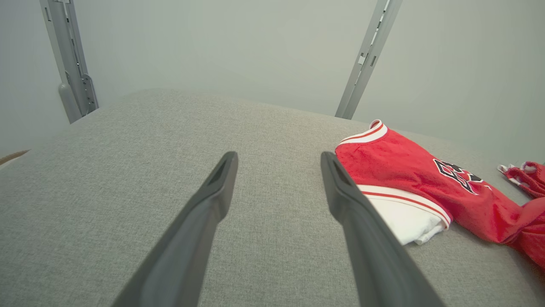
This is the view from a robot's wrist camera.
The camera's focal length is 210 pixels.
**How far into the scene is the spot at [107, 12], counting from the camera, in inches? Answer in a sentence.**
The camera is separated from the spot at [107, 12] by 25.6 in.

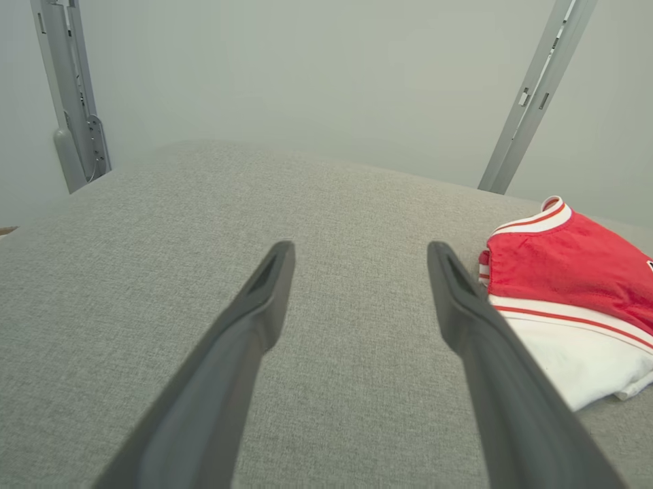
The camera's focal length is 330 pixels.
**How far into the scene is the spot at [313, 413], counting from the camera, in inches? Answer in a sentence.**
The camera is separated from the spot at [313, 413] by 7.8 in.

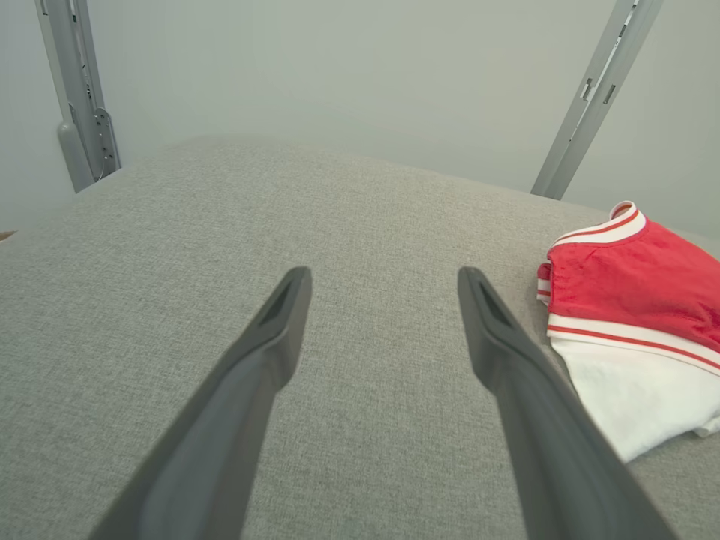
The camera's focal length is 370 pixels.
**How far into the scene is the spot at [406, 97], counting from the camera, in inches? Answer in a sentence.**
The camera is separated from the spot at [406, 97] by 28.1 in.

